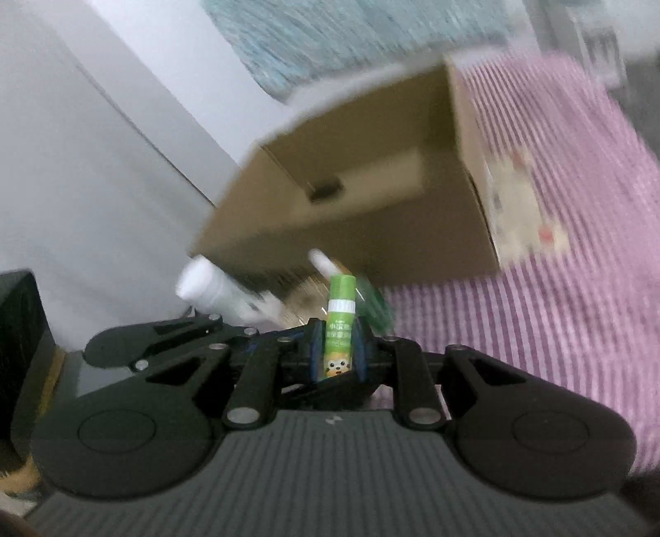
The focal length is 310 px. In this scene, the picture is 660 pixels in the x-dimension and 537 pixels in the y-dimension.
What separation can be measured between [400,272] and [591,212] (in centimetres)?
21.9

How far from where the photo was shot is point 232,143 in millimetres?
1168

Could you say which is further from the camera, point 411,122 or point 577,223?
point 411,122

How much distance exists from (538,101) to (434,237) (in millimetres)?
338

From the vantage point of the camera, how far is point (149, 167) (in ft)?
3.821

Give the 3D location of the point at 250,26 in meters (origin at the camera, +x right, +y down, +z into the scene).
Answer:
(-0.420, -1.129, 1.171)

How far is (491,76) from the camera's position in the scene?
0.454 metres

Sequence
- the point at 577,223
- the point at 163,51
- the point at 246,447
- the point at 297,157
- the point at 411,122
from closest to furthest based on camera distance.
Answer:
the point at 246,447 → the point at 577,223 → the point at 411,122 → the point at 297,157 → the point at 163,51

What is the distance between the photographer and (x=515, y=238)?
279 millimetres

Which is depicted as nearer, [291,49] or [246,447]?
[246,447]

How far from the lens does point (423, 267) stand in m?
0.282

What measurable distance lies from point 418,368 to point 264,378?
0.133 feet

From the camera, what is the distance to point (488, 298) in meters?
0.263

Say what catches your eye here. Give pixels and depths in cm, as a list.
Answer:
- green glue stick (339, 326): 13.4 cm

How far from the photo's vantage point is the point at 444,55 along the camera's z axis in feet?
3.814

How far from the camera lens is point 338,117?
0.410m

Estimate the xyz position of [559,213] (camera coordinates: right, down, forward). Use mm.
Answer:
(235, -44, 261)

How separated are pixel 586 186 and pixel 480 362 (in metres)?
0.315
